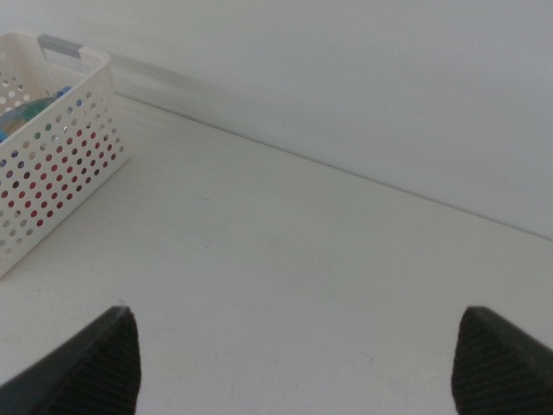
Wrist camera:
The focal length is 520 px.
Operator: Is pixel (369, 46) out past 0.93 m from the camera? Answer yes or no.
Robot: no
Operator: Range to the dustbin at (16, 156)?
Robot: 0.524 m
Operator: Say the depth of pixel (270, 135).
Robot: 0.674 m
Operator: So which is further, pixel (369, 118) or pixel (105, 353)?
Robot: pixel (369, 118)
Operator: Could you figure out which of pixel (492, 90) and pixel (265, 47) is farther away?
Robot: pixel (265, 47)
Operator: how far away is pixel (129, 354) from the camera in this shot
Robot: 0.111 m
